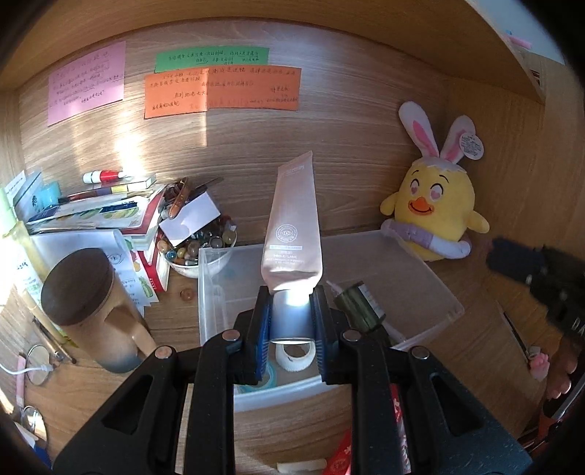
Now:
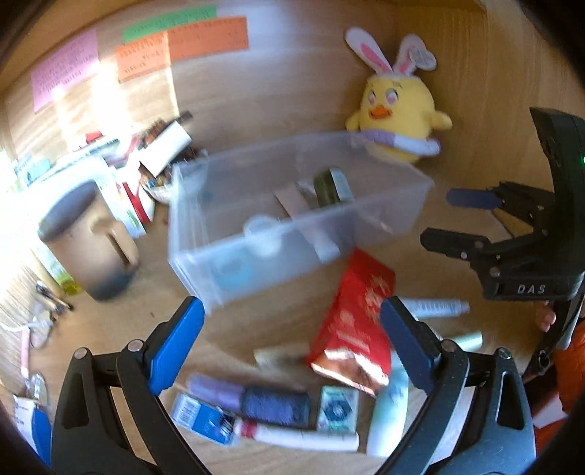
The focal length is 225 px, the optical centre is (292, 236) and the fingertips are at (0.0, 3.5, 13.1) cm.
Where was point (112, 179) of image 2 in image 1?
[127, 251]
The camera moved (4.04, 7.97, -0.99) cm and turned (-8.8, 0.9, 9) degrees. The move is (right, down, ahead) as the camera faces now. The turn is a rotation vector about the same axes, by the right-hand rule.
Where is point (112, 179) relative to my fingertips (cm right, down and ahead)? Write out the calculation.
Match in image 1: (127, 251)
Lens distortion: too large to triangulate
Estimated depth ~ 19.8 cm
Right of the camera ~ -21.5 cm
Down from the camera ~ -6.7 cm
Offset = (right, down, depth) - fingertips = (-21.5, -6.7, 19.8) - (0.0, 3.5, 13.1) = (-21.5, -10.2, 6.7) cm
Between the fingers? no
